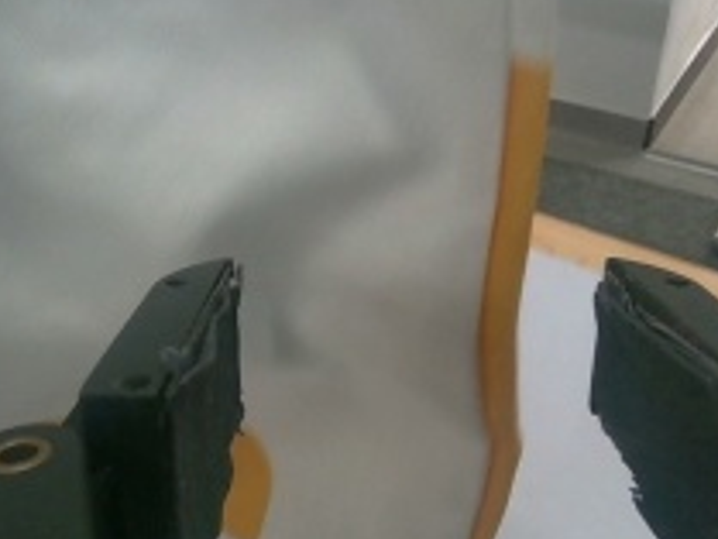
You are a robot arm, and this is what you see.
* **greater camera distance (pixel (x=681, y=413), pixel (x=685, y=163)):** pixel (x=685, y=163)
* **greater camera distance (pixel (x=668, y=341), pixel (x=671, y=1)):** pixel (x=671, y=1)
* **greater camera distance (pixel (x=551, y=183), pixel (x=661, y=465)):** pixel (x=551, y=183)
* **camera-to-pixel (x=705, y=60) distance (feet):** 7
* **line length pixel (x=685, y=163) to pixel (x=661, y=465) (feet):** 6
